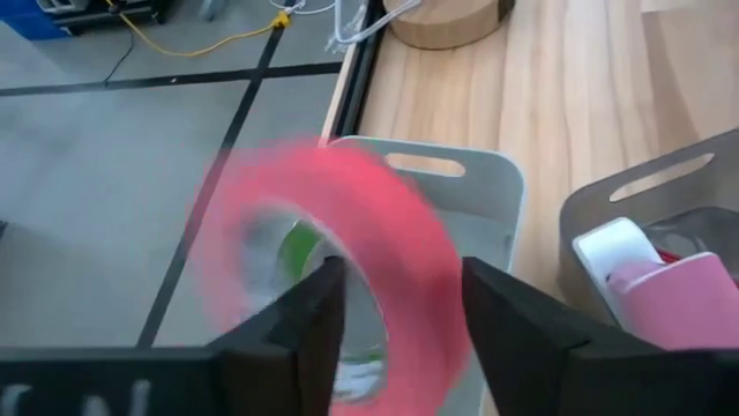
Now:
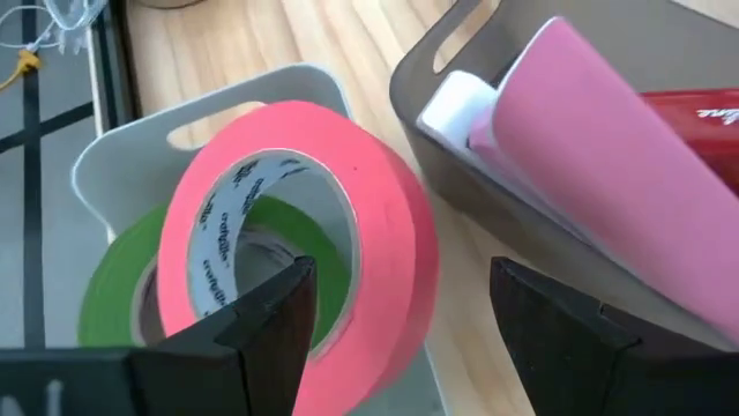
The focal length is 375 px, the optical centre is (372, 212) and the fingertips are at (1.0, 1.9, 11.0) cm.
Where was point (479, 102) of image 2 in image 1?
[632, 249]
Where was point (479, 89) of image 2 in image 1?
[636, 239]
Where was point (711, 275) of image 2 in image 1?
out of view
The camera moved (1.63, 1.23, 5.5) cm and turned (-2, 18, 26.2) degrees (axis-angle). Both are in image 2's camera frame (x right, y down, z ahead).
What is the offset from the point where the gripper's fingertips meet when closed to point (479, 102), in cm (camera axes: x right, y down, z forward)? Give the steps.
Same point in image 1: (632, 249)
Lens distortion: small
Without the rotation = (632, 249) rotated by (2, -18, -26.2) degrees = (477, 154)
Shift in y = 154 - 102 = 52 px
Pixels from centre = 154 - 212 = -58 px
Depth = (focal length · move down - pixels from centre · move ahead) / shift = (375 · 1.23 - (-58) · 5.5) / 52 = (461.25 - (-319)) / 52 = 780.25 / 52 = 15.0 cm
Right of the camera = (x - centre x) · depth / focal length = (479 - 372) · 15.0 / 375 = 4.3 cm
Down from the camera = (y - centre y) · depth / focal length = (102 - 212) · 15.0 / 375 = -4.4 cm
Offset = (right, down, depth) - fingertips = (4.3, -4.4, 15.0) - (1.0, 1.9, 11.0) = (3.3, -6.3, 4.0) cm
Is that point where the fingertips would close? no
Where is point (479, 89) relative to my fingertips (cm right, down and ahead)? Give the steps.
Same point in image 1: (636, 239)
Lens distortion: small
Without the rotation = (636, 239) rotated by (2, -18, -26.2) degrees = (476, 145)
Shift in y = 145 - 89 = 56 px
Pixels from centre = 145 - 212 = -67 px
Depth = (focal length · move down - pixels from centre · move ahead) / shift = (375 · 1.23 - (-67) · 5.5) / 56 = (461.25 - (-368.5)) / 56 = 829.75 / 56 = 14.8 cm
Right of the camera = (x - centre x) · depth / focal length = (479 - 372) · 14.8 / 375 = 4.2 cm
Down from the camera = (y - centre y) · depth / focal length = (89 - 212) · 14.8 / 375 = -4.9 cm
Offset = (right, down, depth) - fingertips = (4.2, -4.9, 14.8) - (1.0, 1.9, 11.0) = (3.2, -6.8, 3.8) cm
Is that point where the fingertips would close? no
